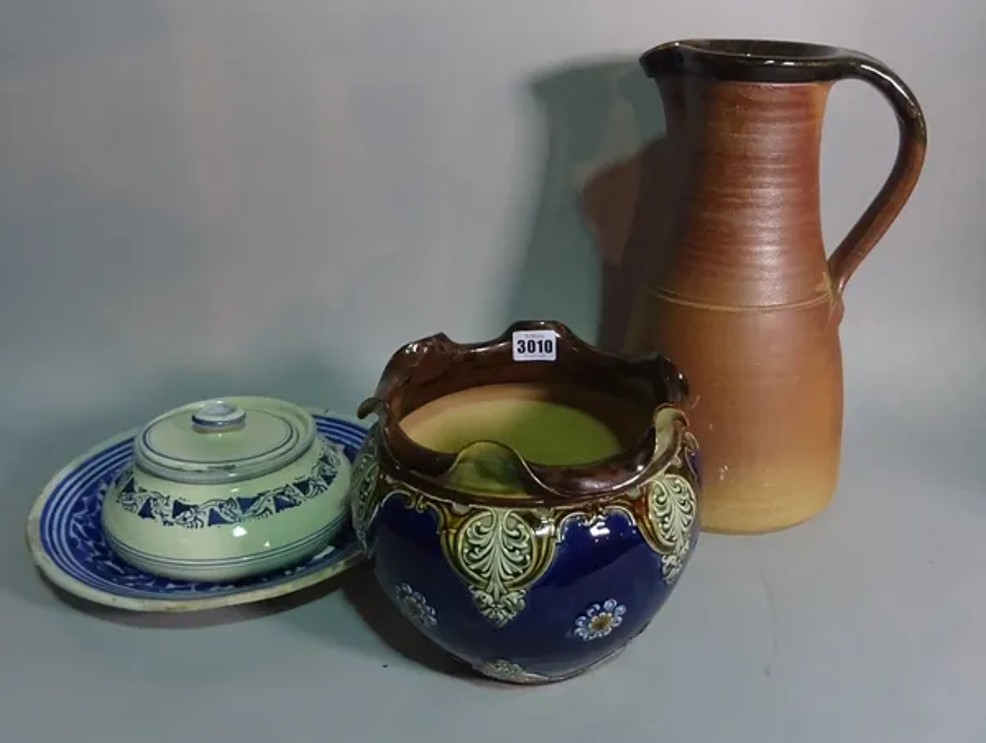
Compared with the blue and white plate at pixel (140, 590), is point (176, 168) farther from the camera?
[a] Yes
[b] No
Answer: a
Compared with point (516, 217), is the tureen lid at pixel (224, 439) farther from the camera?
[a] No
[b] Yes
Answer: a
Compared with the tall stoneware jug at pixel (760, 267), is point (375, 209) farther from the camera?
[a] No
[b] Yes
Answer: b
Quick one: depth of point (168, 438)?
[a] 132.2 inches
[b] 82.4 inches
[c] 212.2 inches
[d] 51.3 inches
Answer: d
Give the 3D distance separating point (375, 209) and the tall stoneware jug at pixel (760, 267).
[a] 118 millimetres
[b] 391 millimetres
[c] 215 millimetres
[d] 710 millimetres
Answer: b
